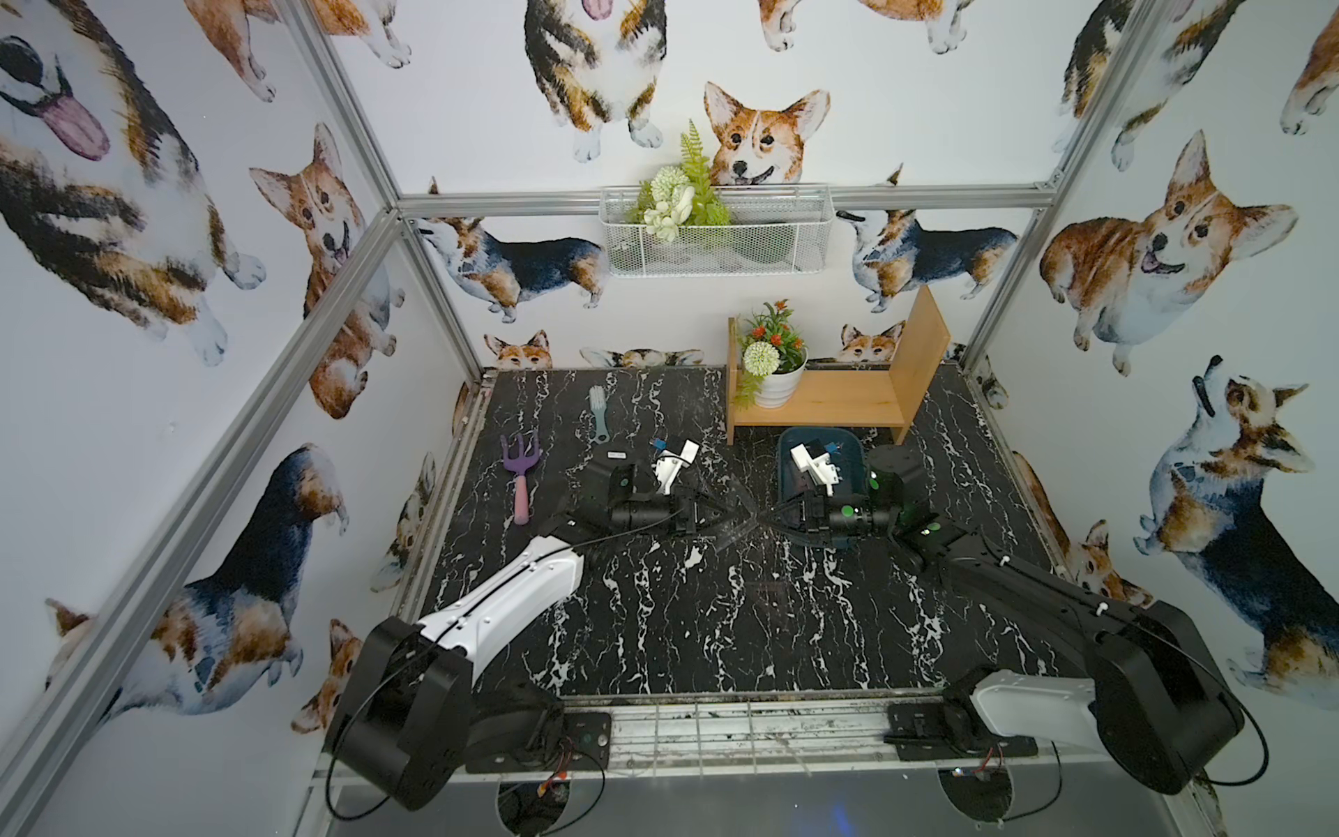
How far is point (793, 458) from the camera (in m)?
0.772
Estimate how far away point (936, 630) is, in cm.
85.7
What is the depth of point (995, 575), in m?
0.547
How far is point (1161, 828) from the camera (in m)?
0.705
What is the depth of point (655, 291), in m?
1.121
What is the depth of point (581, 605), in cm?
88.5
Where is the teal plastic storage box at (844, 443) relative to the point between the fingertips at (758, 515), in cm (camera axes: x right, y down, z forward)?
19.6, -8.7, 26.8
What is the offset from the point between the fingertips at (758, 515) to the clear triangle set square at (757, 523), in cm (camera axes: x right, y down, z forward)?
2.3, 6.0, 23.1
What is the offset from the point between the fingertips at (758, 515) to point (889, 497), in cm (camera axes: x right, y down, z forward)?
15.6, -4.1, -9.3
